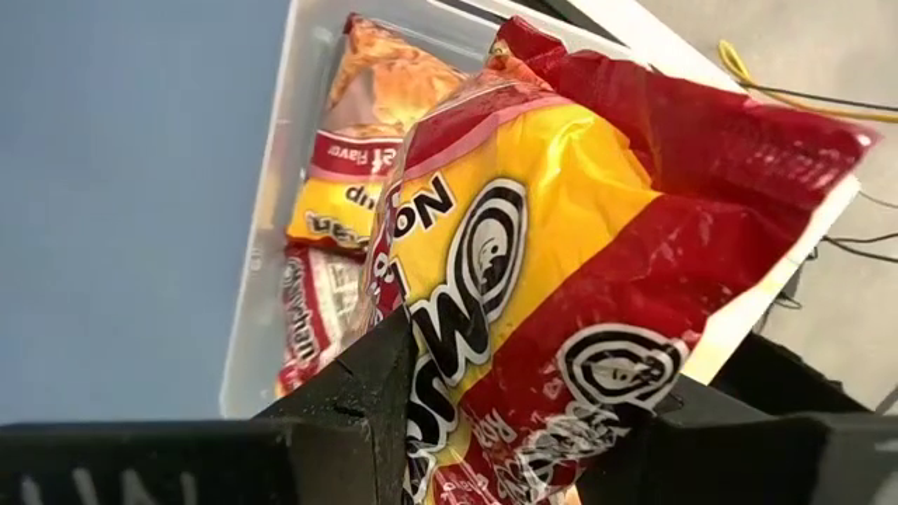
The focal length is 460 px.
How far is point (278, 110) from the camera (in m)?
0.230
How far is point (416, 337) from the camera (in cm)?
9.1
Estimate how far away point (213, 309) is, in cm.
26.0
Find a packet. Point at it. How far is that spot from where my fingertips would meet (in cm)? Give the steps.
Where the fingertips would meet: at (492, 330), depth ≈ 10.9 cm
Packet: at (394, 82), depth ≈ 20.3 cm
Forward = object depth − fingertip depth = 20.3 − 10.9 = 9.4 cm
Right of the fingertips ≈ -3.4 cm
Down from the fingertips ≈ -9.4 cm
Straight-line distance = √(forward² + right² + down²) = √(9.4² + (-3.4)² + (-9.4)²) = 13.7 cm
